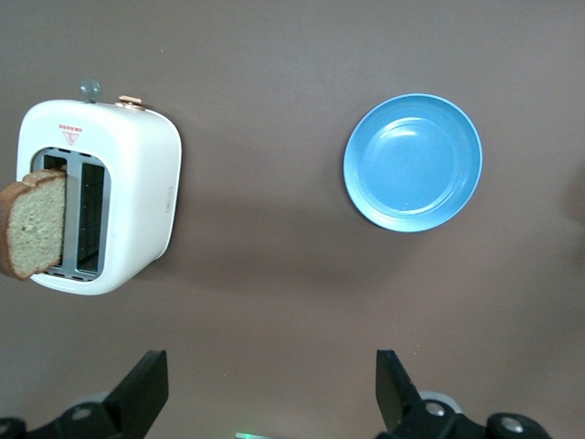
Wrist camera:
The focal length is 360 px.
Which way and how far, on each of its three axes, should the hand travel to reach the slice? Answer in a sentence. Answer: Getting the fingertips onto the slice requires moving 254 millimeters to the left, 65 millimeters up and 193 millimeters forward.
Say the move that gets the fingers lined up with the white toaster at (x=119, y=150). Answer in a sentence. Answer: Before approaching the white toaster, the arm must first move 180 millimeters to the left and 121 millimeters up.
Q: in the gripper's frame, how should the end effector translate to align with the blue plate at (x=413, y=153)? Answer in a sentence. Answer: Lining up the fingers on the blue plate means moving them 185 millimeters to the right and 134 millimeters up.
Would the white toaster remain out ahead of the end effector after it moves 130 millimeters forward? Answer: yes
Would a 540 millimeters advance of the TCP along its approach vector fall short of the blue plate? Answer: no
